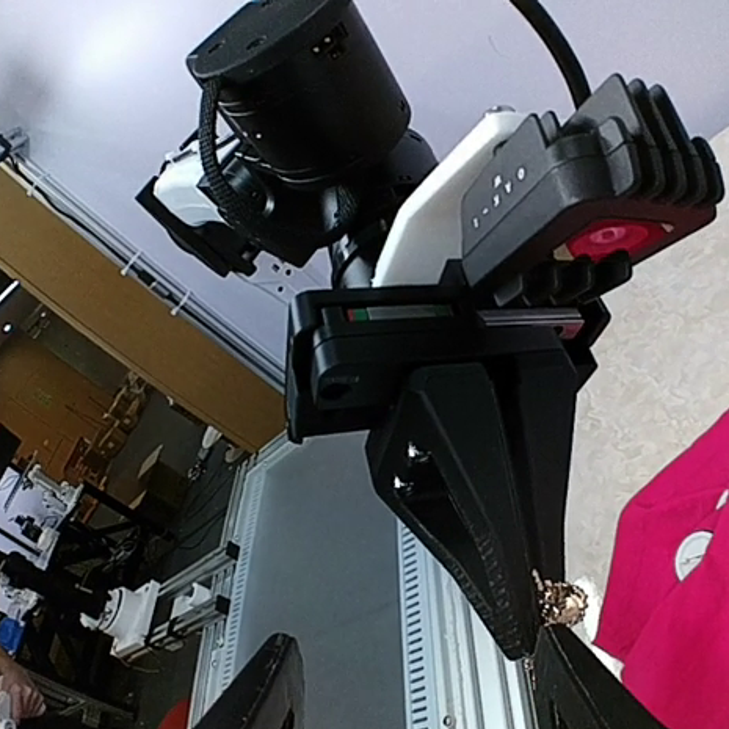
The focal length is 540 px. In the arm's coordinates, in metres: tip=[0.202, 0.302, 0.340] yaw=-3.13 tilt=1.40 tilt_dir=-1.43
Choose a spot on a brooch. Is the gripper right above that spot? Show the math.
Brooch: at (568, 599)
Where the gripper would land: below the picture
Offset right in the picture ≈ 0.017 m
Offset up in the picture ≈ 0.024 m
Picture right, in the arm's axes = (cos(yaw), sin(yaw)) = (cos(-3.13), sin(-3.13)) = (-1.000, -0.012)
Picture up, in the arm's axes = (-sin(yaw), cos(yaw)) = (0.012, -1.000)
Move = offset right * picture right + offset up * picture up = 0.017 * (-1.000, -0.012) + 0.024 * (0.012, -1.000) = (-0.017, -0.024) m
New position = tip + move = (0.202, 0.302) + (-0.017, -0.024) = (0.185, 0.278) m
Distance to move = sqrt((-0.017)^2 + (-0.024)^2) = 0.029 m
Lined up (within 0.02 m)? 0.029 >= 0.02, so no
